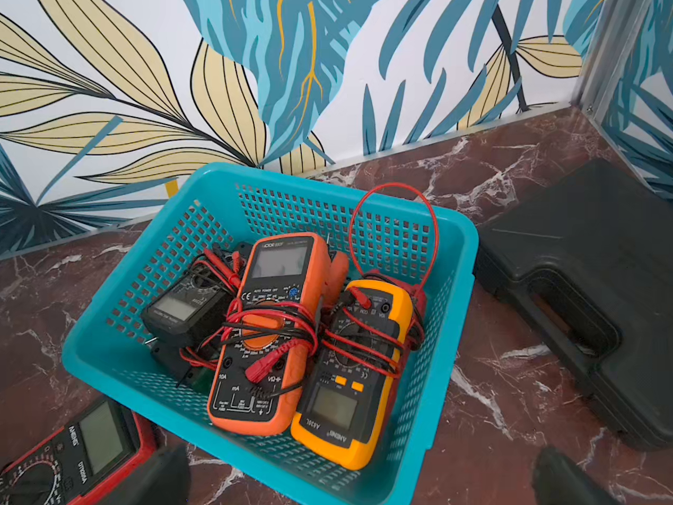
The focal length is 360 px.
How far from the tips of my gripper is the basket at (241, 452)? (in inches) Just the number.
8.4

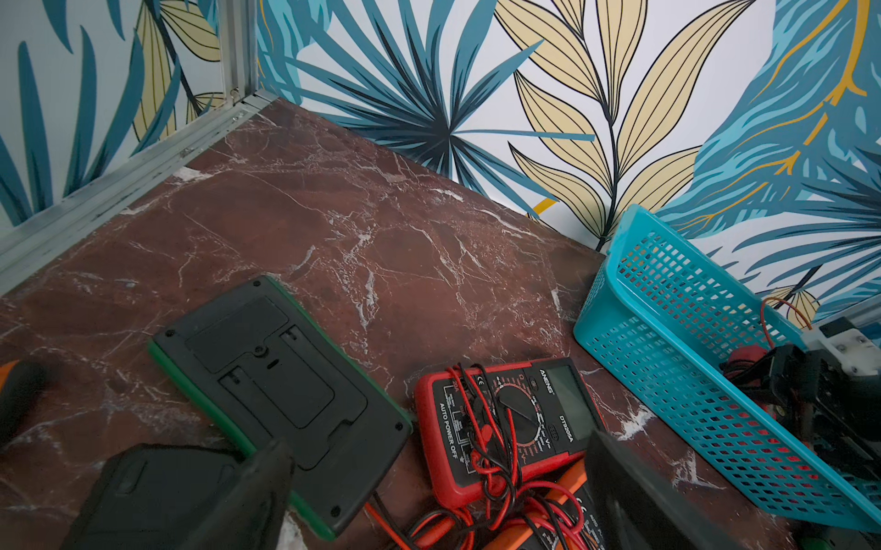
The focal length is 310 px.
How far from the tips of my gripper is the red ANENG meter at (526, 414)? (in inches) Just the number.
7.7

